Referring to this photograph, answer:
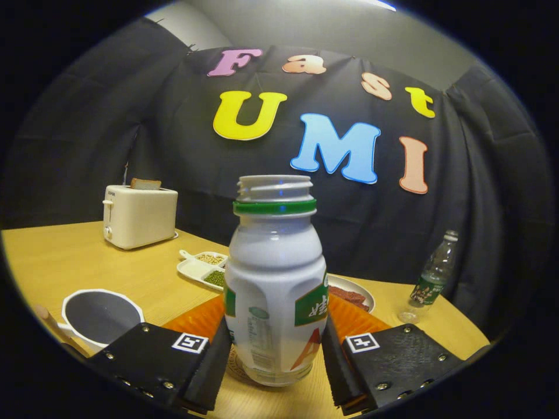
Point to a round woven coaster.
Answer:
(236,368)

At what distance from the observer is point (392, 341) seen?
0.05 metres

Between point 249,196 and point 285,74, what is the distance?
909 millimetres

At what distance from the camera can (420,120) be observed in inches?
23.51

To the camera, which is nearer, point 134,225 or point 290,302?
point 290,302

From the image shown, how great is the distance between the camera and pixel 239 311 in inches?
3.06

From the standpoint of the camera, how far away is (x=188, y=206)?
2.381 ft

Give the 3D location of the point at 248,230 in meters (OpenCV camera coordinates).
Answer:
(-0.014, 0.011, 0.082)

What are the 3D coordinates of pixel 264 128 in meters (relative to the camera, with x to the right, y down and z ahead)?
(-0.057, -0.362, 0.678)

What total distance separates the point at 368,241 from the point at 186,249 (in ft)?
2.04

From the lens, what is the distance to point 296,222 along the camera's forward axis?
0.264ft

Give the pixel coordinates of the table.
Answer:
[60, 262]

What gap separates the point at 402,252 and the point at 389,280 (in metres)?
0.14

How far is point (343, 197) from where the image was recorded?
0.66 metres

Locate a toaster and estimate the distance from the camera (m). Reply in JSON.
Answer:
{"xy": [138, 216], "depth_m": 0.375}

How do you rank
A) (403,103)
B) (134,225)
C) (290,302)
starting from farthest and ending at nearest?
1. (403,103)
2. (134,225)
3. (290,302)

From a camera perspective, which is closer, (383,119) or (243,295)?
(243,295)

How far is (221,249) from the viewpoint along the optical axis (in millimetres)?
528

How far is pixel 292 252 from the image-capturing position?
7.6cm

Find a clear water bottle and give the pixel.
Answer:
(431,278)

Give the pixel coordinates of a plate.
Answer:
(360, 294)

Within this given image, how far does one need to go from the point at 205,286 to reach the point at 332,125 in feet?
2.35
